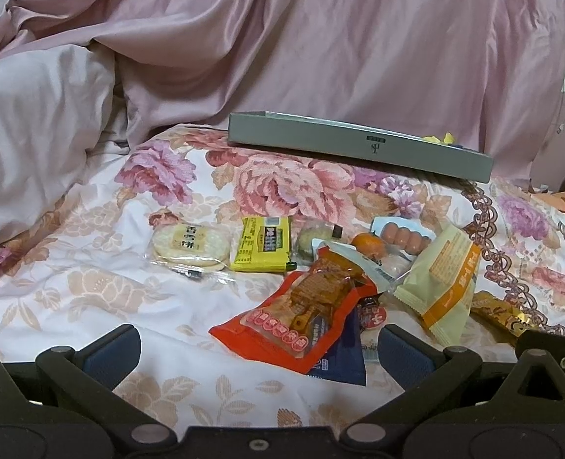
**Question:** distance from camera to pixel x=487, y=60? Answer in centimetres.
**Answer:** Roughly 71.7 cm.

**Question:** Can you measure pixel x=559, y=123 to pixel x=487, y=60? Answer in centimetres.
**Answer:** Roughly 27.7 cm.

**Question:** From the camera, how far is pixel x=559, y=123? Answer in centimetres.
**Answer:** Roughly 74.5 cm.

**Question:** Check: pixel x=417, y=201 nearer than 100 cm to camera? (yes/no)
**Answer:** Yes.

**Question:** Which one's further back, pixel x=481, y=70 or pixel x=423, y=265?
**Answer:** Pixel x=481, y=70.

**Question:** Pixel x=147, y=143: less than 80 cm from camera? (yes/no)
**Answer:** Yes.

